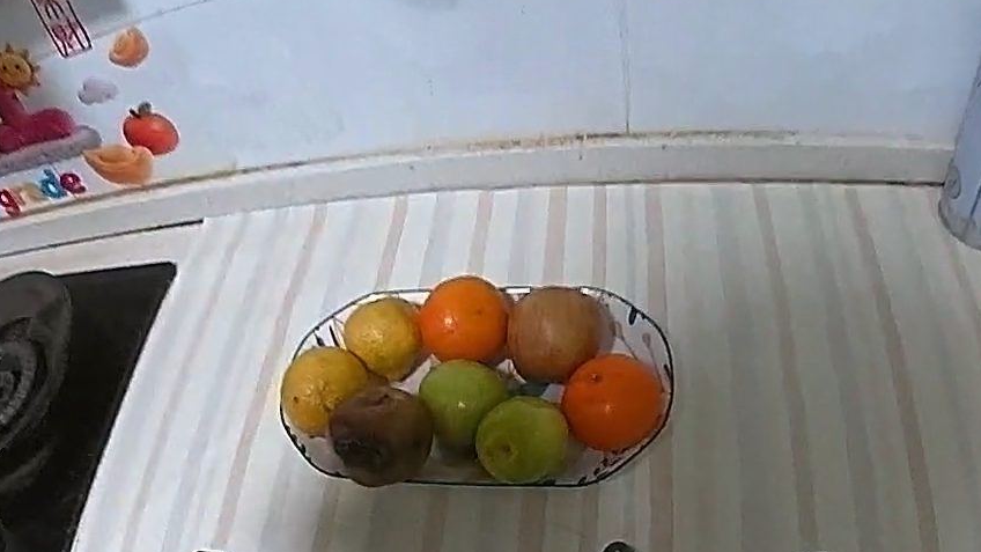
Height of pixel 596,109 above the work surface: 7.1 centimeters
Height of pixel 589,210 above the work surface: 0.0 centimeters
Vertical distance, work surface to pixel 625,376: 5.9 centimeters
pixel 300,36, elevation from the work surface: 17.7 centimeters
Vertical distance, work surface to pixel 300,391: 6.1 centimeters
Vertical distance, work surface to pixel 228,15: 21.3 centimeters
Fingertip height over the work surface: 30.4 centimeters
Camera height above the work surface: 43.0 centimeters
